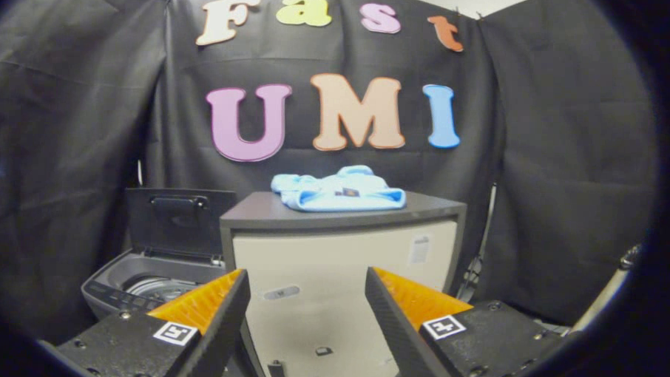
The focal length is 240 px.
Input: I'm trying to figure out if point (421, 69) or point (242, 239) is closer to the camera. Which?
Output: Point (242, 239).
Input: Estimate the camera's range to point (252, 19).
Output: Around 71.9 cm.
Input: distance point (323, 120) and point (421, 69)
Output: Around 53.3 cm.
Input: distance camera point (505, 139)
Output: Around 103.1 cm.
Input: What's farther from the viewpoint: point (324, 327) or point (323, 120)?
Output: Point (323, 120).
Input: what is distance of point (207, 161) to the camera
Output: Around 79.3 cm.
